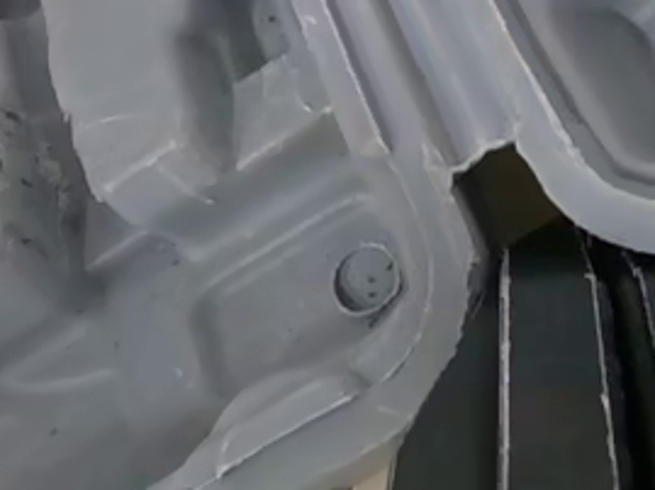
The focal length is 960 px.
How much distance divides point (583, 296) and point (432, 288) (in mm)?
13

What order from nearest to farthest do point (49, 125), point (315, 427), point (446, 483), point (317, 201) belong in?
point (446, 483), point (315, 427), point (317, 201), point (49, 125)

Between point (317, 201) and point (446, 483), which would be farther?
point (317, 201)

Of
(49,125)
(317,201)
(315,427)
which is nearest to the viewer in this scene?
(315,427)

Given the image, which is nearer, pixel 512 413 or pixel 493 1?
pixel 512 413

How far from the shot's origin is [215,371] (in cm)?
11.6

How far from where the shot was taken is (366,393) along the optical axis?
0.085 metres

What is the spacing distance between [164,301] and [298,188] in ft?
0.074

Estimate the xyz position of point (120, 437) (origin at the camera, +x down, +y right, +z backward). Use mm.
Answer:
(23, -24, -120)

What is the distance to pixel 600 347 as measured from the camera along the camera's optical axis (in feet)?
0.232

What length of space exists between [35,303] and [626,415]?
0.266ft

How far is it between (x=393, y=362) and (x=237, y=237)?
3.7cm

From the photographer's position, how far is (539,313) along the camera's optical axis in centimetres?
7.6

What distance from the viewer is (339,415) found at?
86 millimetres

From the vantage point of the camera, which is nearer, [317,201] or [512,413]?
[512,413]

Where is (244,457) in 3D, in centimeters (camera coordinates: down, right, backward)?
(1.9, -0.7, -9.1)

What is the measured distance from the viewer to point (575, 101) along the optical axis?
0.083 meters

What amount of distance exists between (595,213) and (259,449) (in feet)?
0.122

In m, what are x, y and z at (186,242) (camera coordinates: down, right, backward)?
(0.000, -0.016, -0.118)

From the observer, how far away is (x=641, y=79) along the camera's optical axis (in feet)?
0.282

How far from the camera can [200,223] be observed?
0.116 metres

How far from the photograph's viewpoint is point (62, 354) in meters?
0.126

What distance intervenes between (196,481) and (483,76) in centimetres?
4.6
